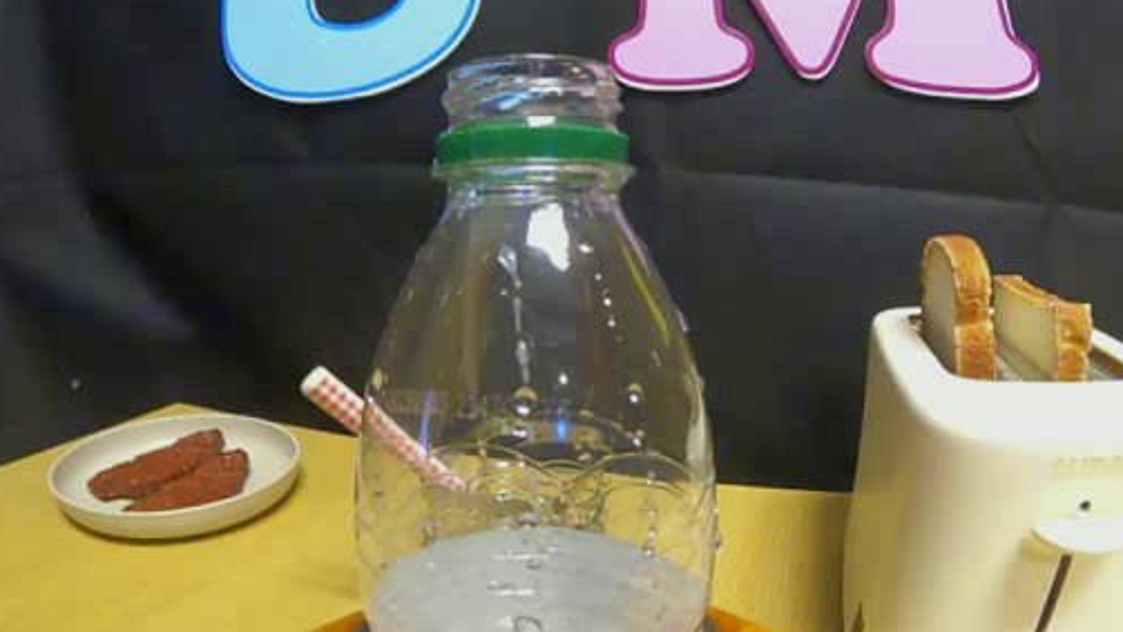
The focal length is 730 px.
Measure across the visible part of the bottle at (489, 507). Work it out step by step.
Real span ≈ 5.6 cm
Edge pixels: (355, 522), (712, 484)
Apparent span = √((712 − 355)² + (522 − 484)²) = 359 px
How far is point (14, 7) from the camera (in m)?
0.735
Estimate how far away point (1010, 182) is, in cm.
45.6
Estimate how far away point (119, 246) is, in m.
0.764
